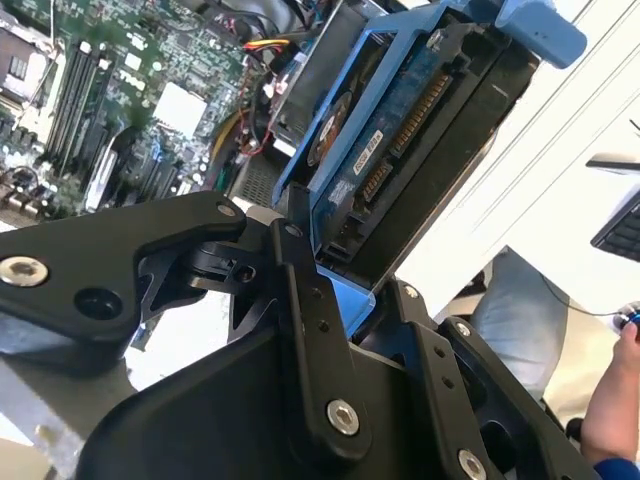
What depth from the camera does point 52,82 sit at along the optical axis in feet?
1.358

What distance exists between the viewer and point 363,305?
12.0 cm

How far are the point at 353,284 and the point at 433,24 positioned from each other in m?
0.085

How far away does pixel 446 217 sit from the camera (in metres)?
0.537

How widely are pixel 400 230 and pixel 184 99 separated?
0.377 m

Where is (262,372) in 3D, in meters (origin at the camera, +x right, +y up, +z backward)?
(-0.010, -0.025, -0.075)

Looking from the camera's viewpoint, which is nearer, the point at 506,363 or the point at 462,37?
the point at 462,37

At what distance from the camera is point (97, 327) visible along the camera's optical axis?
0.206 ft

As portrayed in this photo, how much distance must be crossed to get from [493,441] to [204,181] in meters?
0.424

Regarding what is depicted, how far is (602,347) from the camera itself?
1901mm

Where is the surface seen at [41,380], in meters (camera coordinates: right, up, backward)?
(-0.042, -0.022, -0.060)

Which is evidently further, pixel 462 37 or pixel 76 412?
pixel 462 37

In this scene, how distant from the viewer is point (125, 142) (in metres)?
0.407

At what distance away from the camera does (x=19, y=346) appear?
0.199 feet

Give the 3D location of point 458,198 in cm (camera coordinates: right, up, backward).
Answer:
(18.5, 5.2, -52.3)

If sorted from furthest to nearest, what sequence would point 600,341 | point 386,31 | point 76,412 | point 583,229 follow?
1. point 600,341
2. point 583,229
3. point 386,31
4. point 76,412

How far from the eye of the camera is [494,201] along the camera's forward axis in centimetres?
52.8

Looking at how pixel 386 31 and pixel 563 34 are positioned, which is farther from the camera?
pixel 386 31

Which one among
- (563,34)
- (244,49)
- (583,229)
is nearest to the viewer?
(563,34)

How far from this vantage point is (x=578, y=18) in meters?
0.410

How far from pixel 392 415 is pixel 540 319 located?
3.364 feet

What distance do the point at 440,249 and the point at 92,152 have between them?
0.463 m

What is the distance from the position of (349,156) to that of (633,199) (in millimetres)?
723
